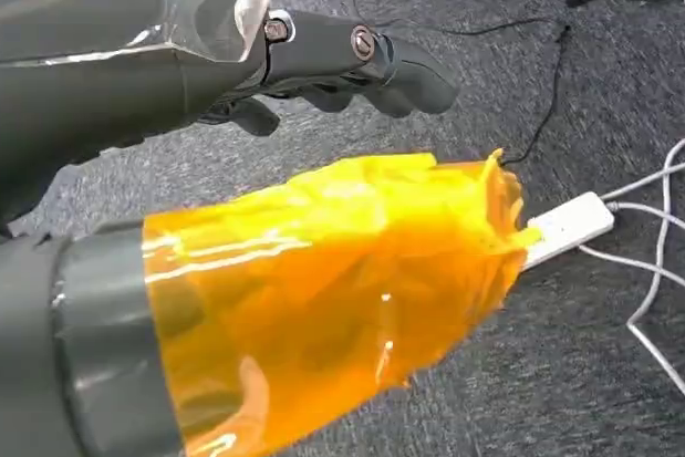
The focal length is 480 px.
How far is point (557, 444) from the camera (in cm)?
64.1
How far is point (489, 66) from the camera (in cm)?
102.0
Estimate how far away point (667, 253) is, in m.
0.706
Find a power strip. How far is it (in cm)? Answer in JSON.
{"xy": [577, 221], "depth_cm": 75.6}
